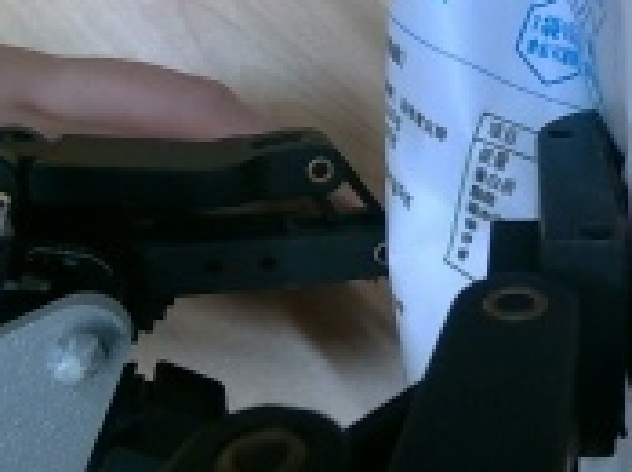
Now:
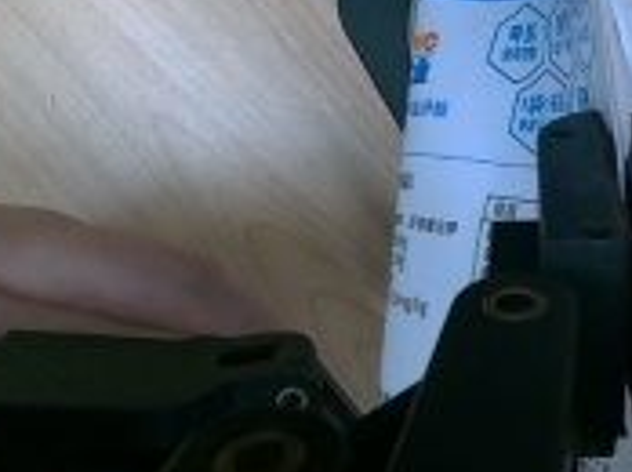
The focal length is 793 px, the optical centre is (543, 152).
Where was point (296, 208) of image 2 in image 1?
[322, 86]
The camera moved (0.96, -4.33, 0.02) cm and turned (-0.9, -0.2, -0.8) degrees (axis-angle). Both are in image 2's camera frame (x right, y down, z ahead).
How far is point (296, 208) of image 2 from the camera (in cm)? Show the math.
Same point in image 1: (322, 86)
Lens distortion: small
With the camera's turn undone = (322, 86) rotated by (0.9, 0.2, 0.8) degrees = (326, 70)
Shift in y = 70 - 208 = -138 px
Pixels from centre = 70 - 152 = -82 px
Depth = (focal length * move down - pixels from centre * move ahead) / shift = (793 * (-4.33) - (-82) * 0.02) / (-138) = (-3433.69 - (-1.64)) / (-138) = -3432.05 / (-138) = 24.9 cm
